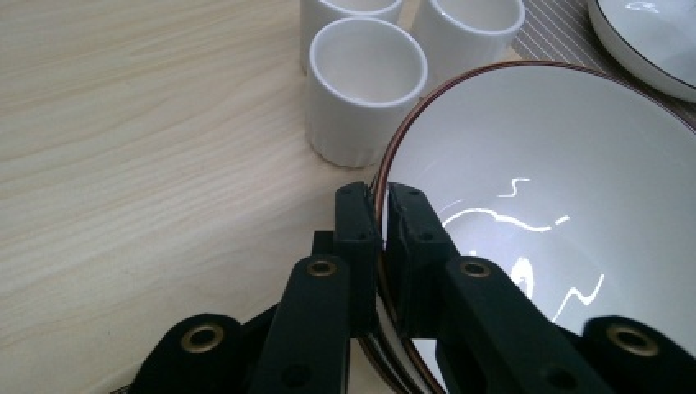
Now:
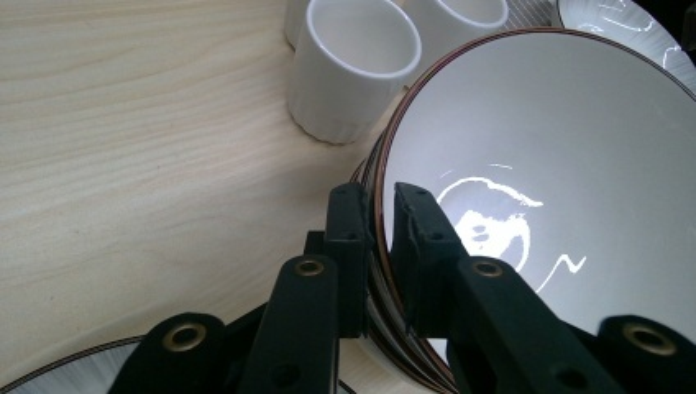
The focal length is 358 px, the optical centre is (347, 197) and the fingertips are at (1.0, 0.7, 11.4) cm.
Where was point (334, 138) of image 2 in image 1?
[352, 163]
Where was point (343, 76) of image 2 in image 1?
[348, 109]
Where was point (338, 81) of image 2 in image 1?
[345, 113]
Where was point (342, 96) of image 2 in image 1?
[351, 126]
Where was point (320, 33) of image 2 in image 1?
[324, 71]
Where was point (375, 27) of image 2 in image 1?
[380, 55]
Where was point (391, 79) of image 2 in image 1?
[394, 106]
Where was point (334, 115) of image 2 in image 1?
[347, 143]
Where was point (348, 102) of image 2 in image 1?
[358, 131]
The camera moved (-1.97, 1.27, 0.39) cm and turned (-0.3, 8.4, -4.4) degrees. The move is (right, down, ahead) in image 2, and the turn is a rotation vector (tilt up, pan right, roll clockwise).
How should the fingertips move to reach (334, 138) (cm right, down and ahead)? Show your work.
Match in image 1: (352, 163)
Lens distortion: small
With the camera's turn undone = (352, 163) rotated by (0.3, -8.4, 4.4) degrees = (302, 159)
Disparity in x = 302 − 334 = -32 px
Pixels from centre = 302 − 347 = -45 px
Depth = (focal length × move right − pixels from centre × move ahead) ÷ disparity = (358 × (-1.97) − (-45) × 0.39) ÷ (-32) = (-705.26 − (-17.55)) ÷ (-32) = -687.71 ÷ (-32) = 21.5 cm
Right of the camera = (x − centre x) × depth ÷ focal length = (334 − 347) × 21.5 ÷ 358 = -0.8 cm
Down from the camera = (y − centre y) × depth ÷ focal length = (138 − 197) × 21.5 ÷ 358 = -3.5 cm
Offset = (right, down, depth) − fingertips = (-0.8, -3.5, 21.5) − (1.0, 0.7, 11.4) = (-1.8, -4.2, 10.1) cm
Would closing now pinch that exact spot? no
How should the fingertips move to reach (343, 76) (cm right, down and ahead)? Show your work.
Match in image 1: (348, 109)
Lens distortion: small
With the camera's turn undone = (348, 109) rotated by (0.3, -8.4, 4.4) degrees = (302, 105)
Disparity in x = 302 − 343 = -41 px
Pixels from centre = 302 − 347 = -45 px
Depth = (focal length × move right − pixels from centre × move ahead) ÷ disparity = (358 × (-1.97) − (-45) × 0.39) ÷ (-41) = (-705.26 − (-17.55)) ÷ (-41) = -687.71 ÷ (-41) = 16.8 cm
Right of the camera = (x − centre x) × depth ÷ focal length = (343 − 347) × 16.8 ÷ 358 = -0.2 cm
Down from the camera = (y − centre y) × depth ÷ focal length = (76 − 197) × 16.8 ÷ 358 = -5.7 cm
Offset = (right, down, depth) − fingertips = (-0.2, -5.7, 16.8) − (1.0, 0.7, 11.4) = (-1.2, -6.4, 5.4) cm
Would closing now pinch that exact spot? no
